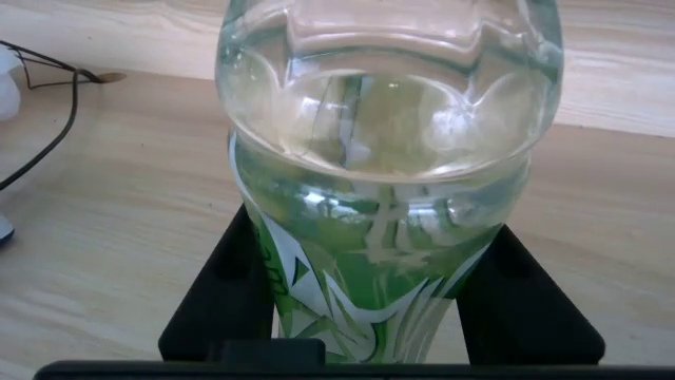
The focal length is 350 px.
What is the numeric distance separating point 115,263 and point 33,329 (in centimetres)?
5.6

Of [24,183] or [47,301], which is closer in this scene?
[47,301]

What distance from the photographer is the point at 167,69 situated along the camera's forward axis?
1.785 ft

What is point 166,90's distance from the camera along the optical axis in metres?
0.49

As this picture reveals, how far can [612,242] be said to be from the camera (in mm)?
271

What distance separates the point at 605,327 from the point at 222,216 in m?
0.28

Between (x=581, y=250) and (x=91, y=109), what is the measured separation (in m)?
0.55

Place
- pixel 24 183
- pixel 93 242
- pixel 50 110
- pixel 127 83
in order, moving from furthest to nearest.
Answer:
pixel 127 83
pixel 50 110
pixel 24 183
pixel 93 242

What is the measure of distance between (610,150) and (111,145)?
0.55m

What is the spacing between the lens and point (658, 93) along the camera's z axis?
380 millimetres

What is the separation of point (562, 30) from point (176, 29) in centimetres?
50.0

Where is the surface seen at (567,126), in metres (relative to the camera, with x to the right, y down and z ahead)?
(0.283, -0.078, 0.418)

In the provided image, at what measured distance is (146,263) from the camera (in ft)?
0.80

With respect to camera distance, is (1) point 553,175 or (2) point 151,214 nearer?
(2) point 151,214

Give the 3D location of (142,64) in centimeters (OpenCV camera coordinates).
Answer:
(-31.2, -20.3, 55.4)

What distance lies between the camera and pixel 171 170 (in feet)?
1.10

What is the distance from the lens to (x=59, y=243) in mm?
259

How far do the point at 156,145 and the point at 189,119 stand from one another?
6.3 centimetres

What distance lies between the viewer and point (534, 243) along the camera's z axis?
26.5 centimetres

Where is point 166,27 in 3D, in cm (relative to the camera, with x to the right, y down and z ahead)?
(-25.2, -24.0, 50.6)

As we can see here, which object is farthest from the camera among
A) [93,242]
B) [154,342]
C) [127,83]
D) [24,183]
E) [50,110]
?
[127,83]

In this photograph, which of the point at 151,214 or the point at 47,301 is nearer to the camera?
the point at 47,301

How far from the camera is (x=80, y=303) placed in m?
0.22
